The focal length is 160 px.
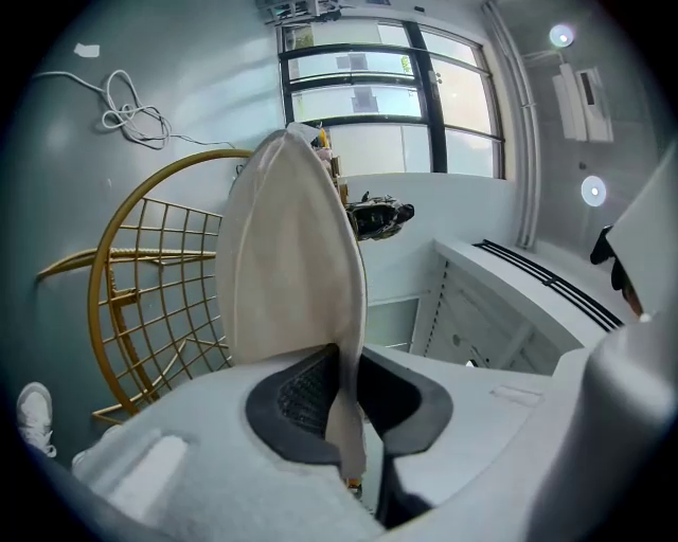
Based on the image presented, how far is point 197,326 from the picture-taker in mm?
516

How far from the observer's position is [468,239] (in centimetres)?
262.8

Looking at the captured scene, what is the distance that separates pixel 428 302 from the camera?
315.6 centimetres

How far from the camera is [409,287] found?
9.818 feet

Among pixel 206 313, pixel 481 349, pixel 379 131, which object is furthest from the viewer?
pixel 379 131

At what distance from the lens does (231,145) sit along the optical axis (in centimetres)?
77.1

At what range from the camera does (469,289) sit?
2102 millimetres

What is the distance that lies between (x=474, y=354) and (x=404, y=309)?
1.620m

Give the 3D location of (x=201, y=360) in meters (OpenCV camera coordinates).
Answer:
(-0.583, 0.380, 0.496)

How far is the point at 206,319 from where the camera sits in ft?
1.882

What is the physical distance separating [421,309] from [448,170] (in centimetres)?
286.4

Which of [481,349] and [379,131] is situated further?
[379,131]

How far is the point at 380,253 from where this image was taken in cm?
266.4

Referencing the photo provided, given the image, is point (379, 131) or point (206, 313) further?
point (379, 131)

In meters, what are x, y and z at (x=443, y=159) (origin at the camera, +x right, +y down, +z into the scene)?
(1.829, -1.985, 2.224)

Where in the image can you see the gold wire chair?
(138, 286)

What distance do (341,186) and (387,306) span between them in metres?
2.443

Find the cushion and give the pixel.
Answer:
(286, 254)

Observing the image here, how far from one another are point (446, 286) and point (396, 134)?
285.6 cm
